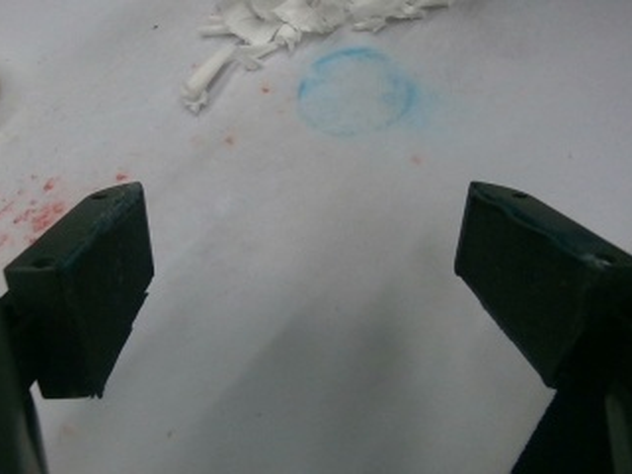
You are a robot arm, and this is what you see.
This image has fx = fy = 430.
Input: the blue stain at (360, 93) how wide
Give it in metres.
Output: About 0.046 metres
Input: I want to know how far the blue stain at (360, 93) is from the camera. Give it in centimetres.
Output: About 16.8 centimetres
